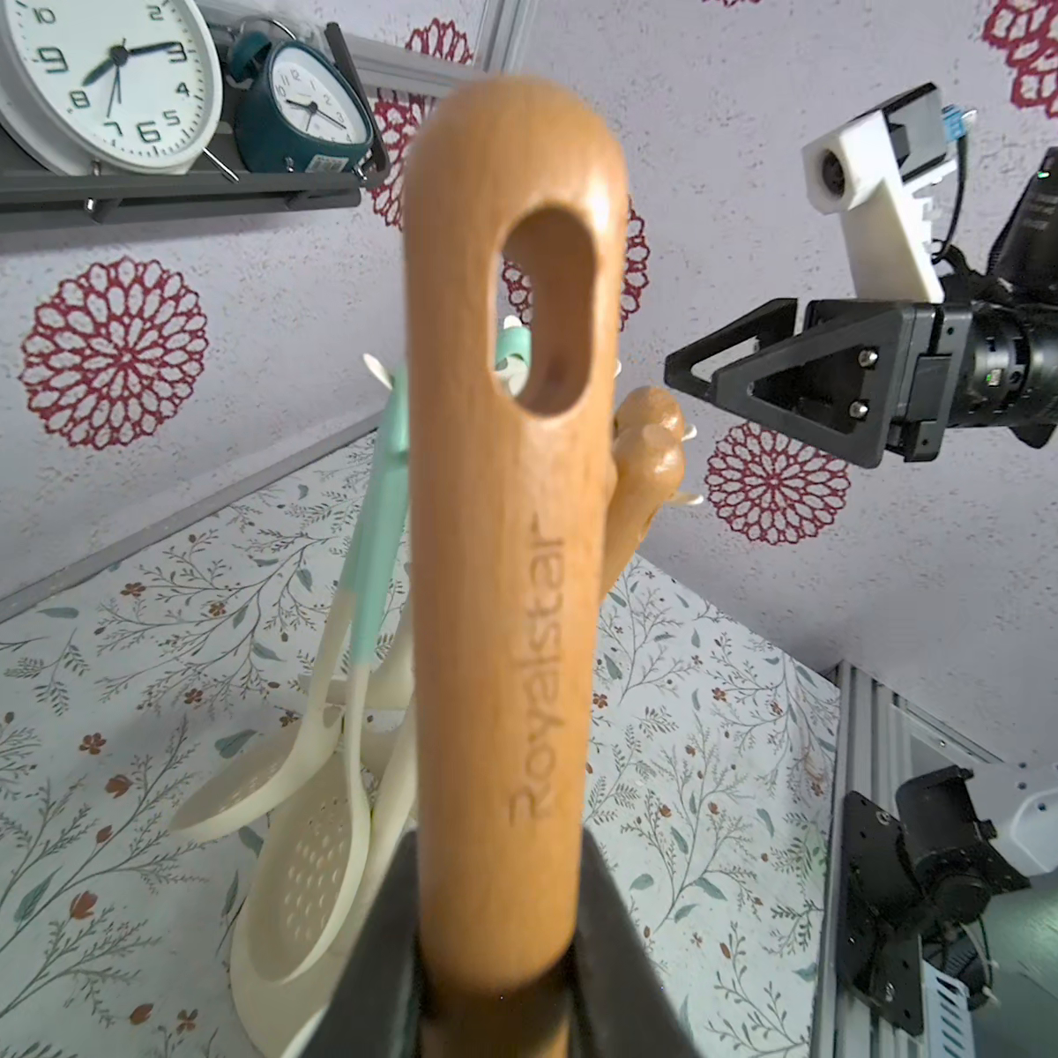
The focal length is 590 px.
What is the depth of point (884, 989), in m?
0.487
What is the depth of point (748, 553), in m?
0.823
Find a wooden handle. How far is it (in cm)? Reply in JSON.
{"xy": [517, 170], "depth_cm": 4.4}
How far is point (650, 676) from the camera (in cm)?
66.8
